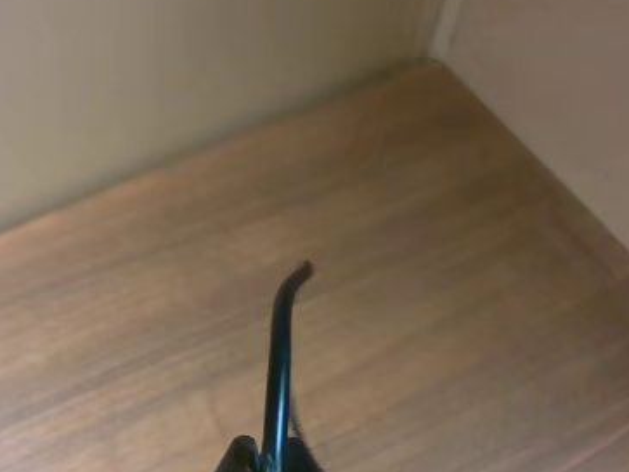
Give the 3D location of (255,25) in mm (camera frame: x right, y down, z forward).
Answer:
(-66, -232, 626)

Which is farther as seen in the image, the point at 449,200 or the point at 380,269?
the point at 449,200

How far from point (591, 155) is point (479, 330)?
0.792 ft

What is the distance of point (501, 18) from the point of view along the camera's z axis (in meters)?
0.694

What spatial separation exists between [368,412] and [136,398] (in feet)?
0.752

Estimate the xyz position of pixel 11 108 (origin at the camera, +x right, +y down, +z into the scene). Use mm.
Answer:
(-302, -127, 540)

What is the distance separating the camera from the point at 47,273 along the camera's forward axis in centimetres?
61.1

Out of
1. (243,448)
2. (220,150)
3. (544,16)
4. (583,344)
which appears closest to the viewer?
(243,448)

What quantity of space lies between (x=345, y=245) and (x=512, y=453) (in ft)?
0.882

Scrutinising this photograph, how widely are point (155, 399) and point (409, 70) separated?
1.817 ft

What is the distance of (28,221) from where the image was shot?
646mm

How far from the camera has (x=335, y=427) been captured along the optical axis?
53.6 centimetres

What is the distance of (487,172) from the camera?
2.333ft

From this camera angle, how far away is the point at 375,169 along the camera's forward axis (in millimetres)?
707

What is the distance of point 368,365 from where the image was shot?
1.873 feet

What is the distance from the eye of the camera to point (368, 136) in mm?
736

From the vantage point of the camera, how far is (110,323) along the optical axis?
0.582 metres

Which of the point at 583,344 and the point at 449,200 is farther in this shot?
the point at 449,200

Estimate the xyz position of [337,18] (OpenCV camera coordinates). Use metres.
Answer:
(0.025, -0.258, 0.682)

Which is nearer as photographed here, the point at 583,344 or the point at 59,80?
the point at 59,80

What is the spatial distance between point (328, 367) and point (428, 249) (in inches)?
7.20

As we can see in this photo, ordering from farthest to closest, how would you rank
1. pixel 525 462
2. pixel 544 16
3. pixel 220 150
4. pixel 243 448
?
pixel 220 150 > pixel 544 16 > pixel 525 462 > pixel 243 448

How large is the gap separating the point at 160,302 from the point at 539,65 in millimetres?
507
